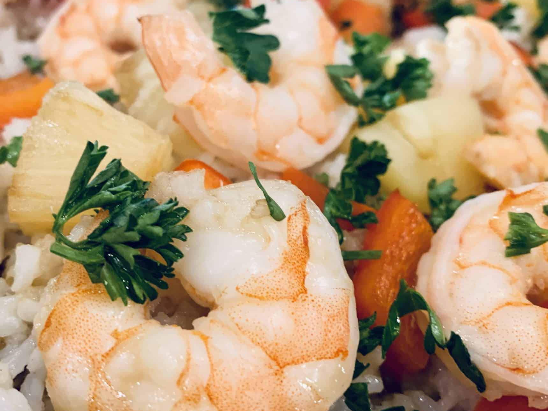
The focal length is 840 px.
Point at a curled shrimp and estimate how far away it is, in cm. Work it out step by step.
Position in the image: (227, 347)
Endpoints: (55, 409), (342, 264)
Span in the image = sqrt((342 - 55)^2 + (409 - 264)^2) = 322 px
Actual span ≈ 4.4 cm
Depth = focal length * actual span / span in the image = 840 * 4.4 / 322 = 11.5 cm
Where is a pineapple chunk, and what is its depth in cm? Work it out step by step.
Position in the image: (66, 148)
Endpoints: (8, 192), (132, 117)
Span in the image = sqrt((132 - 8)^2 + (192 - 117)^2) = 145 px
Actual span ≈ 2.5 cm
Depth = focal length * actual span / span in the image = 840 * 2.5 / 145 = 14.5 cm
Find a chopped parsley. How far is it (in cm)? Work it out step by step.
Position in the image: (120, 229)
Endpoints: (80, 157), (156, 295)
Span in the image = sqrt((156 - 80)^2 + (295 - 157)^2) = 158 px
Actual span ≈ 2.3 cm
Depth = focal length * actual span / span in the image = 840 * 2.3 / 158 = 12.2 cm
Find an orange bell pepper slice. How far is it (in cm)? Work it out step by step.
Position in the image: (388, 274)
Endpoints: (392, 193), (397, 377)
Span in the image = sqrt((397 - 392)^2 + (377 - 193)^2) = 184 px
Actual span ≈ 3.2 cm
Depth = focal length * actual span / span in the image = 840 * 3.2 / 184 = 14.6 cm
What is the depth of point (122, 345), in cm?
11.4
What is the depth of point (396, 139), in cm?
16.3
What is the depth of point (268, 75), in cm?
15.8
